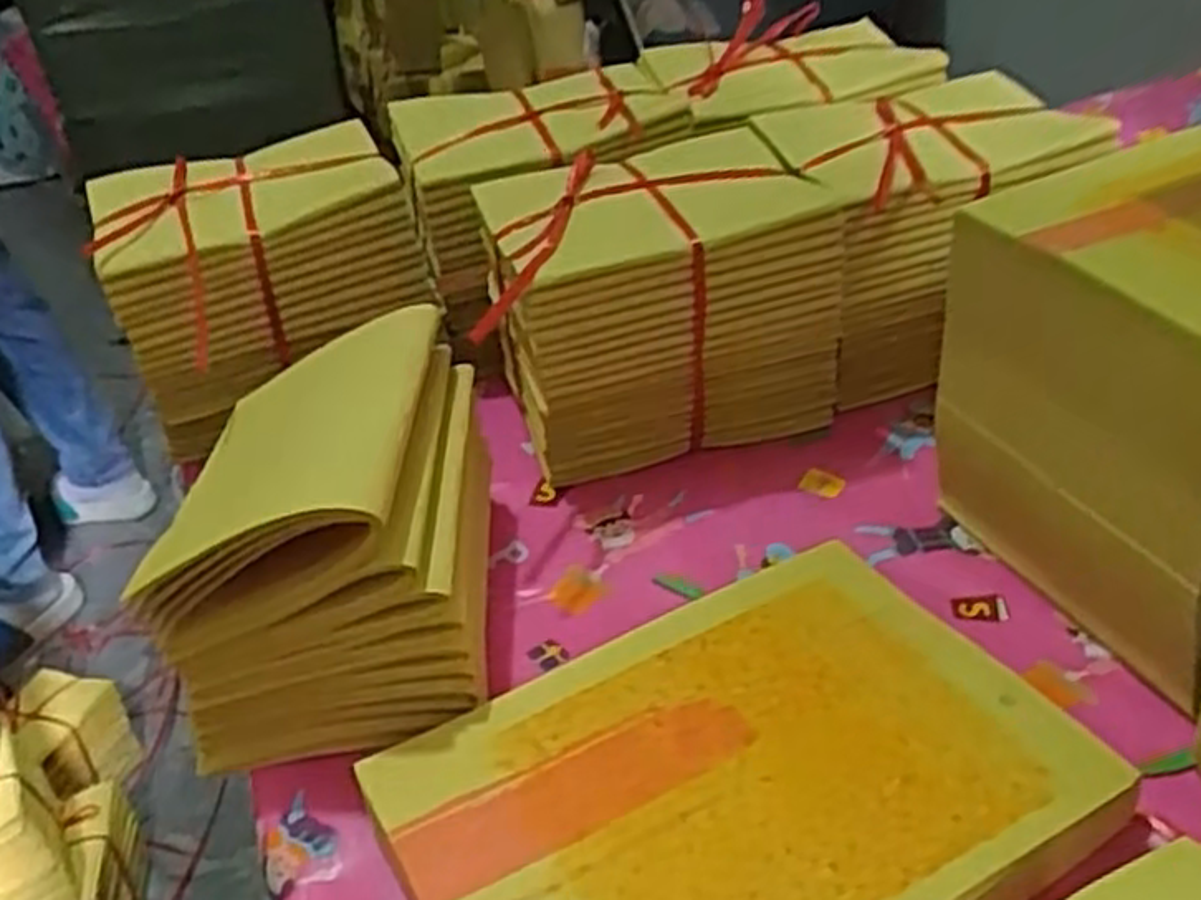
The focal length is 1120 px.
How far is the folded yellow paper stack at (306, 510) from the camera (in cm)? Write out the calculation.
Edge pixels: (371, 319), (371, 750)
Physical size ≈ 19.1 cm
Size in pixels = 750 − 319 = 431 px
Depth = focal length × physical size ÷ size in pixels = 1120 × 19.1 ÷ 431 = 49.6 cm
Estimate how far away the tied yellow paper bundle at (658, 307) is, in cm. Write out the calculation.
Edge pixels: (500, 331), (844, 257)
Physical size ≈ 19.1 cm
Size in pixels = √((844 − 500)² + (331 − 257)²) = 352 px
Depth = focal length × physical size ÷ size in pixels = 1120 × 19.1 ÷ 352 = 60.8 cm
